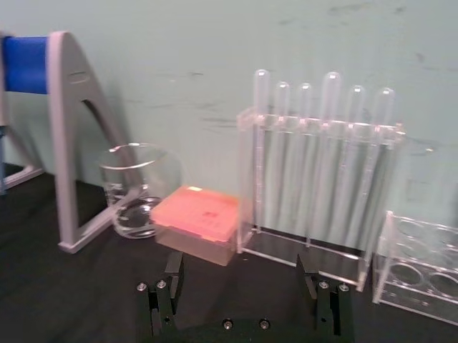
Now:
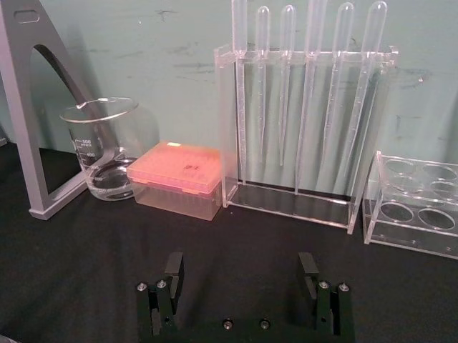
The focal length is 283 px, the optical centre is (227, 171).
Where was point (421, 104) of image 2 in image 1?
[430, 172]
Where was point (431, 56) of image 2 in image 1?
[438, 131]
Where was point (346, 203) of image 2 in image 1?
[357, 258]
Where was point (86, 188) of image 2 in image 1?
[111, 224]
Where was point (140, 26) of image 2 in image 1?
[173, 84]
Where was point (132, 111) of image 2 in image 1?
[160, 159]
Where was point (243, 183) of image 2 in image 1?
[258, 230]
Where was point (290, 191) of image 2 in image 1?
[303, 241]
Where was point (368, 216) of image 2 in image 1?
[378, 271]
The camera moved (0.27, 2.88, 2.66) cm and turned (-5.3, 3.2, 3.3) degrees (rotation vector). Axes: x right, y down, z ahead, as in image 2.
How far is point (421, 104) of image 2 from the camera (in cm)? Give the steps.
Match in image 1: (430, 172)
Lens distortion: small
Corrected for the turn = (430, 172) rotated by (5.3, -3.2, -3.3) degrees = (407, 135)
Parallax in y = 135 - 104 = 31 px
Pixels from centre = 135 - 171 = -36 px
Depth = (focal length · move down - pixels from centre · move ahead) / parallax = (283 · 2.88 - (-36) · 2.66) / 31 = (815.04 - (-95.76)) / 31 = 910.8 / 31 = 29.4 cm
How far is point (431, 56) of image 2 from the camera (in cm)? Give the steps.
Match in image 1: (438, 131)
Lens distortion: small
Corrected for the turn = (438, 131) rotated by (5.3, -3.2, -3.3) degrees = (415, 94)
Parallax in y = 94 - 56 = 38 px
Pixels from centre = 94 - 171 = -77 px
Depth = (focal length · move down - pixels from centre · move ahead) / parallax = (283 · 2.88 - (-77) · 2.66) / 38 = (815.04 - (-204.82)) / 38 = 1019.86 / 38 = 26.8 cm
